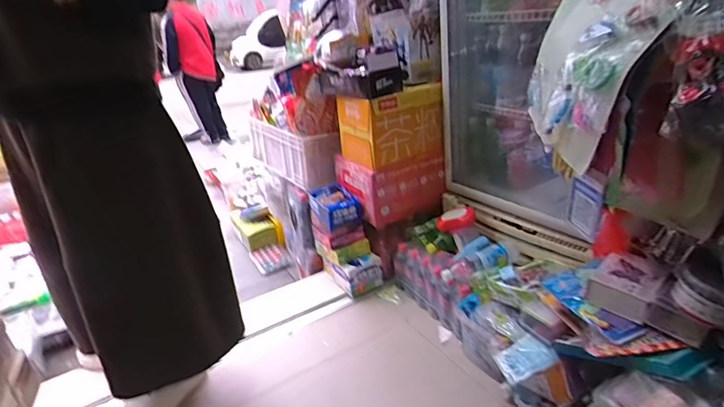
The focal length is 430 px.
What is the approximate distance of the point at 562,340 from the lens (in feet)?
2.947

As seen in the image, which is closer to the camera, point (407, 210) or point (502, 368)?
point (502, 368)

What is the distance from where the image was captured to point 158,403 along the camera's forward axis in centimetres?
101.2

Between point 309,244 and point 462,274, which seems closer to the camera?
point 462,274

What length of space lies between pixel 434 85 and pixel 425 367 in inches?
32.24

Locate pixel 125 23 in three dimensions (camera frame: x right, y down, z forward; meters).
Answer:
(-0.413, -0.314, 0.747)

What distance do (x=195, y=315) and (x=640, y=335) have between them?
0.834 metres

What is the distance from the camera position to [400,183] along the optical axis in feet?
4.456

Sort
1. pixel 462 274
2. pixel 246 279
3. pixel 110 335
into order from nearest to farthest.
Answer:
pixel 110 335 → pixel 462 274 → pixel 246 279

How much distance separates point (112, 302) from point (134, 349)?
9.7cm

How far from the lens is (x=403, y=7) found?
4.331 ft

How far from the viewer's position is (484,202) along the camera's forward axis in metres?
1.315

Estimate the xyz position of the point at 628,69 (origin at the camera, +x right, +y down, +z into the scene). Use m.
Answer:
(0.397, -0.200, 0.638)

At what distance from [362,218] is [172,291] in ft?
2.217

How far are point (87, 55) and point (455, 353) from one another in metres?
1.048

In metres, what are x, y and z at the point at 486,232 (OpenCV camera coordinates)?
(0.380, 0.087, 1.305)

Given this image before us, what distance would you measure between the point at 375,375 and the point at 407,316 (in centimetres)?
23.8

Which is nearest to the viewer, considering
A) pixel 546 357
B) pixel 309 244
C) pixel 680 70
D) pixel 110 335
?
pixel 680 70

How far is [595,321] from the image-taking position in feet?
2.665

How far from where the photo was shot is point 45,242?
891 mm

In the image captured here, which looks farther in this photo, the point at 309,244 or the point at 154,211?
the point at 309,244

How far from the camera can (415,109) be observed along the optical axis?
4.318 ft

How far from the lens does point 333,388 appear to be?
1.057 metres
